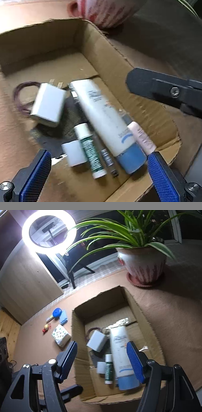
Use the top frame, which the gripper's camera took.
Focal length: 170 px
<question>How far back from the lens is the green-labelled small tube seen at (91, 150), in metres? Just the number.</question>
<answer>0.20</answer>
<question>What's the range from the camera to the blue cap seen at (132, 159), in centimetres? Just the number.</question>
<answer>20</answer>
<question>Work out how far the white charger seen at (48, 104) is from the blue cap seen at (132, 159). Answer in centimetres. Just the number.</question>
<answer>12</answer>
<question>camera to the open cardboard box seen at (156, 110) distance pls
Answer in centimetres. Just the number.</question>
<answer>24</answer>
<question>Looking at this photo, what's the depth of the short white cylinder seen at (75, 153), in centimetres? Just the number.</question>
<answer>20</answer>
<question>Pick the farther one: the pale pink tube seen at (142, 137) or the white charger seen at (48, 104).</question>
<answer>pale pink tube</answer>
